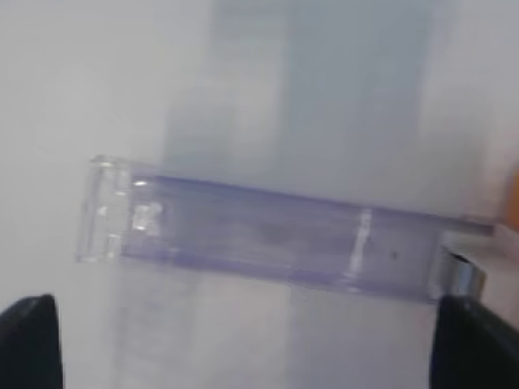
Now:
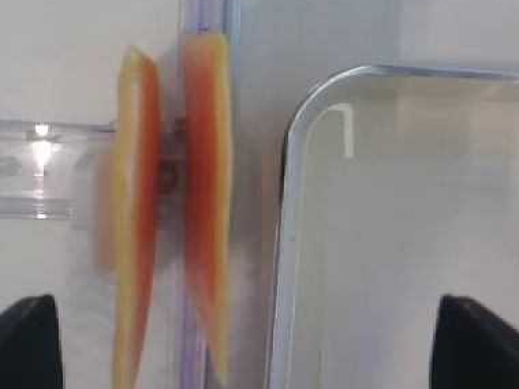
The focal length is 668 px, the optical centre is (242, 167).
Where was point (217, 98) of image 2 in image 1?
out of view
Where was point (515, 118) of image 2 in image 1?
out of view
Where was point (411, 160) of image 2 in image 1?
out of view
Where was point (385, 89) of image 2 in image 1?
out of view
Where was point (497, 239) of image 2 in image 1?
out of view
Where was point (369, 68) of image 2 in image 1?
out of view
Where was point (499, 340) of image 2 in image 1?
on the gripper
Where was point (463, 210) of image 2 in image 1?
out of view
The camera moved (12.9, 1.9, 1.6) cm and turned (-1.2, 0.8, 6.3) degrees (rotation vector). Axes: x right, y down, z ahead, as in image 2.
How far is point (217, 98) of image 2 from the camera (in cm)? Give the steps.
Match in image 1: out of view, so can't triangulate
Depth ≈ 15.2 cm
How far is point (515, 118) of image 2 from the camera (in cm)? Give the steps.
Match in image 1: out of view, so can't triangulate
Depth ≈ 25.5 cm
